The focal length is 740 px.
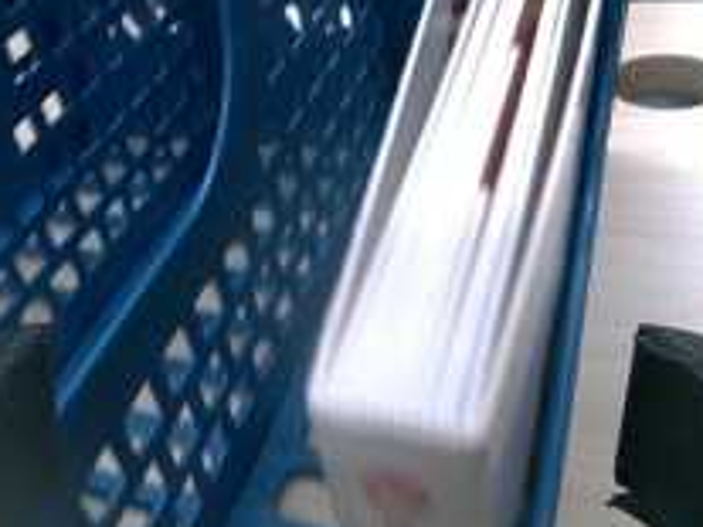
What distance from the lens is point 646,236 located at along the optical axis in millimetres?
281

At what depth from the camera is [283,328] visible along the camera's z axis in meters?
0.228

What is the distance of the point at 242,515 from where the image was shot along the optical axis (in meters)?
0.204

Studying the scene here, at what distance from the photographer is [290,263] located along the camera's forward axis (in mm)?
226

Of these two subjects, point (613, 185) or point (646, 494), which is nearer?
point (646, 494)

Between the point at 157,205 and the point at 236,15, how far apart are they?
14.4cm

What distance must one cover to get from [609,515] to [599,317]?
74 mm

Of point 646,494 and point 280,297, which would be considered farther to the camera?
point 280,297

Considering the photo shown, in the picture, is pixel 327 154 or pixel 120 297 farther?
pixel 120 297

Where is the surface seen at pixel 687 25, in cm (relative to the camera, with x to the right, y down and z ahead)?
(16.6, -11.7, 39.7)

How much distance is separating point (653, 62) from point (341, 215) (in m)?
0.201

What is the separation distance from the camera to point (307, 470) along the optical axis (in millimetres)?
214

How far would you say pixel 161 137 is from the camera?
0.986ft

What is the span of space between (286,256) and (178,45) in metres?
0.127

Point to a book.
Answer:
(460, 334)

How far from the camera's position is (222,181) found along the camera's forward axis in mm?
179

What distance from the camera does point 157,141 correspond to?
299mm

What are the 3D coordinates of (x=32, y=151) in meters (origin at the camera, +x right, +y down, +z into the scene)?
(-0.101, -0.036, 0.227)
